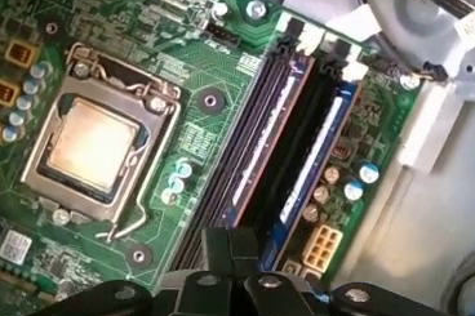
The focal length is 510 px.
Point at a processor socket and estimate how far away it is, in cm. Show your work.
Location: (112, 116)
Edge pixels: (73, 220), (133, 67)
Size in pixels = sqrt((133 - 73)^2 + (220 - 67)^2) = 164 px
Actual size ≈ 7.1 cm
Depth = focal length * actual size / size in pixels = 510 * 7.1 / 164 = 22.1 cm
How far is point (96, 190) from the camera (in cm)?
22.0
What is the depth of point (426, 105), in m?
0.224
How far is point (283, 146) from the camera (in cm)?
20.4
